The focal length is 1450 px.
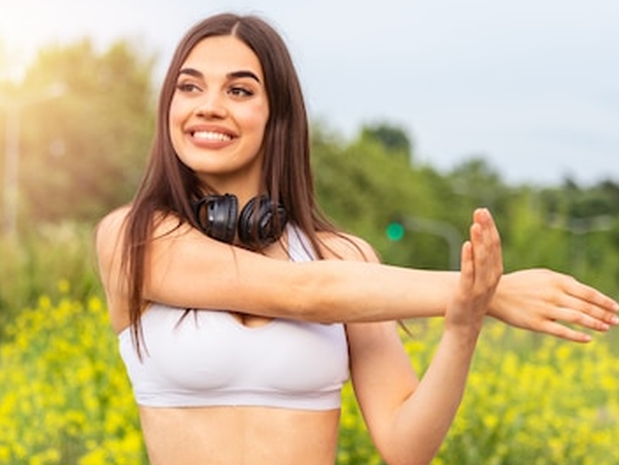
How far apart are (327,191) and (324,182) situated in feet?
1.94

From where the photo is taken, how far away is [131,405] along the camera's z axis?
6.09 m

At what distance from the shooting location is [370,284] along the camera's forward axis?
240 centimetres

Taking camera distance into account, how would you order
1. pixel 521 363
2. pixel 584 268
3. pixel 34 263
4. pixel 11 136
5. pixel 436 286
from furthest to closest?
pixel 11 136
pixel 584 268
pixel 34 263
pixel 521 363
pixel 436 286

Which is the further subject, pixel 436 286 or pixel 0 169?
pixel 0 169

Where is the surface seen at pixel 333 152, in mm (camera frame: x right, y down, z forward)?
(904, -3053, 55189)

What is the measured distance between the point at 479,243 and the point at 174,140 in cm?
70

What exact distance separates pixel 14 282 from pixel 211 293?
1204cm

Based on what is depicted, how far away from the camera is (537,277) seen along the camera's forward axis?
2.28m

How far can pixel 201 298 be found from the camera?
249 centimetres

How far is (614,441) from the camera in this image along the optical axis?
284 inches

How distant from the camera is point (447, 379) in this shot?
2.44m

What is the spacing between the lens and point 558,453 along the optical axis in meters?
6.60

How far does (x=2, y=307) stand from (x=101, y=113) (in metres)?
36.5

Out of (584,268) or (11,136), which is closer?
(584,268)

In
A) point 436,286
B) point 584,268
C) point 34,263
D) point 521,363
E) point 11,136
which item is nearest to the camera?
point 436,286

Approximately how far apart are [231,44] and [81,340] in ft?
15.0

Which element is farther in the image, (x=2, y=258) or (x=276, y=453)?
(x=2, y=258)

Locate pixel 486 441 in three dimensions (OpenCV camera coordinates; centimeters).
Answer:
(80, 95, 659)

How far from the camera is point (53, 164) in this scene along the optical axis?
158 feet

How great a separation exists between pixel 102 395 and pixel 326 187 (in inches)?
1864

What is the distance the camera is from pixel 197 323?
2493 mm

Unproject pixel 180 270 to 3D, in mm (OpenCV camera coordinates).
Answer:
(-226, 66, 2523)
